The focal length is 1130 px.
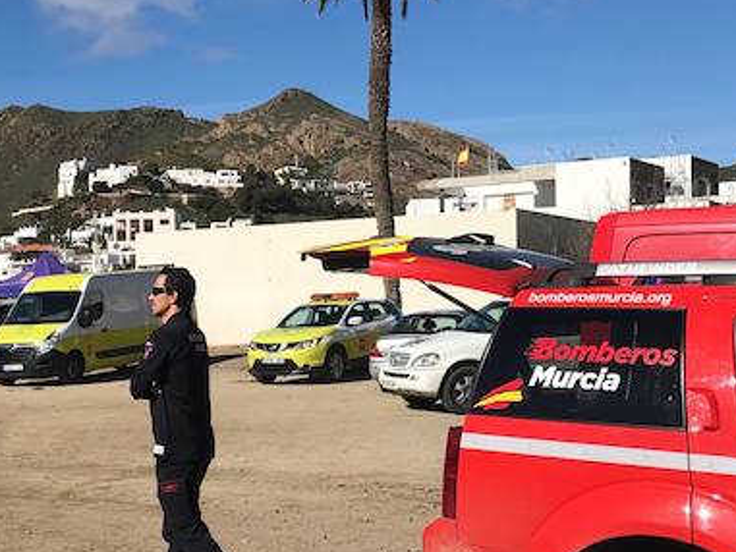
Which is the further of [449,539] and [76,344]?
[76,344]

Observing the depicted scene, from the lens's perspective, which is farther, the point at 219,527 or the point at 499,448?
the point at 219,527

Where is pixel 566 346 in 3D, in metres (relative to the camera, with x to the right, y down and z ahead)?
(0.80, 0.29, 4.58)

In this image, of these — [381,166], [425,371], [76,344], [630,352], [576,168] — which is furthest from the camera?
[576,168]

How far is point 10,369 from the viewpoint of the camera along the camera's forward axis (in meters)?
23.5

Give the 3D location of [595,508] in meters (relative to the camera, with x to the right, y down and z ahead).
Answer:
(0.86, 0.88, 4.27)

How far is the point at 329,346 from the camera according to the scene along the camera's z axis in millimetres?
23395

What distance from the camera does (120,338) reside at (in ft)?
82.8

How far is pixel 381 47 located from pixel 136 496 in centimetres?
2143

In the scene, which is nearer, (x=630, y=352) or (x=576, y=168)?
(x=630, y=352)

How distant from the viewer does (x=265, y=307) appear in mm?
37251

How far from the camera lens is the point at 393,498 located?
34.2 ft

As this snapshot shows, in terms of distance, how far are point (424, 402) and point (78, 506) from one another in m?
9.12

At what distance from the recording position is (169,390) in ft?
19.2

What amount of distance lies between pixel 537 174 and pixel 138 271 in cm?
3776

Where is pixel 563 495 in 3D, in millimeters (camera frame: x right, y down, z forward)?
(757, 855, 4398)

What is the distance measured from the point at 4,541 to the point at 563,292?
18.6 feet

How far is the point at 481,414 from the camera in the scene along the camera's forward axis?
467 centimetres

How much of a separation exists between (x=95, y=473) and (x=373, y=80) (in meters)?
19.8

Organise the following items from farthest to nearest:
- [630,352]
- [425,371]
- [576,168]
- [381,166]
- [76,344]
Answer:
[576,168]
[381,166]
[76,344]
[425,371]
[630,352]

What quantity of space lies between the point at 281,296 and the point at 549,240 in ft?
28.8

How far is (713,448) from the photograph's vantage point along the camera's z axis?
4076 millimetres

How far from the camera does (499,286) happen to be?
7476 millimetres
